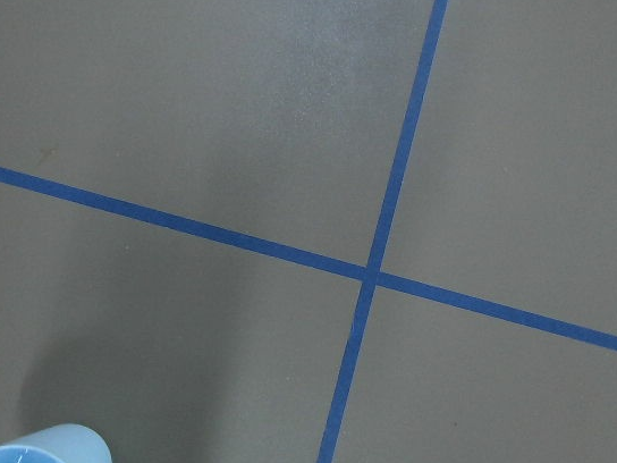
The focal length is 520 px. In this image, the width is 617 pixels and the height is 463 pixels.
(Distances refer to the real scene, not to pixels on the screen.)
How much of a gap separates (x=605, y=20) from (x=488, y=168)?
15.7 centimetres

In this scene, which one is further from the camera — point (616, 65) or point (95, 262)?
point (616, 65)

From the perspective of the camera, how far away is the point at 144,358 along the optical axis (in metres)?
0.36

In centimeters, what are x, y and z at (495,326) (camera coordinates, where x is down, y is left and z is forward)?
(6.8, -13.5, 38.4)

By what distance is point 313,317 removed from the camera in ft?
1.22

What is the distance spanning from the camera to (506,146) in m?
0.40

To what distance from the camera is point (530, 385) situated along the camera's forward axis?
38.2cm

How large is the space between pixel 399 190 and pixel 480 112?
0.286 feet

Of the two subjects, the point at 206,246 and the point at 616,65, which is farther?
the point at 616,65

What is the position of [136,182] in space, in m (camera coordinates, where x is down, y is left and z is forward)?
(-0.035, 0.122, 0.367)

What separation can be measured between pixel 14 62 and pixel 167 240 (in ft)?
0.55

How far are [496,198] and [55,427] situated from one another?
341 millimetres

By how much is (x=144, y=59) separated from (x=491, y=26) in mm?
265

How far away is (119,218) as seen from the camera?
1.193 feet

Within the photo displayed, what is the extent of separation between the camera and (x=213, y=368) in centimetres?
36.1

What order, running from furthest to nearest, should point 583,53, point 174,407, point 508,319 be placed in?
point 583,53, point 508,319, point 174,407

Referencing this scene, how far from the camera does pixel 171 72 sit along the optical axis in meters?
0.38

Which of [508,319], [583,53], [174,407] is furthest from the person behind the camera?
[583,53]

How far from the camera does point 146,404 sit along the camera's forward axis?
354 millimetres

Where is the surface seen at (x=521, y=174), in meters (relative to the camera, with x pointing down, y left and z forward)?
(-0.043, -0.160, 0.396)

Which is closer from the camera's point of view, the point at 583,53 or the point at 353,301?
the point at 353,301

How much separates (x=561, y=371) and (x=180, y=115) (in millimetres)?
332

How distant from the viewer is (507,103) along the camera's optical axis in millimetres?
400
